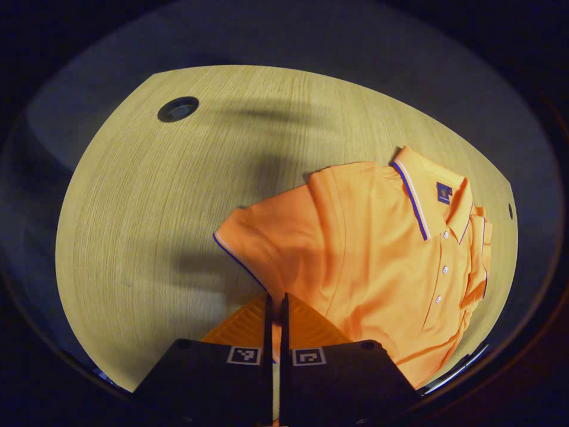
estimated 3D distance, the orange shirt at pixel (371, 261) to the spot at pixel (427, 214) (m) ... 0.100
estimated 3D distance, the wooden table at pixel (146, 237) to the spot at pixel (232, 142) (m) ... 0.135
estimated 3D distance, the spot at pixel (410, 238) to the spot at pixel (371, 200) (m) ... 0.066
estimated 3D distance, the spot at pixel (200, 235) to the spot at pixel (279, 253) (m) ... 0.069
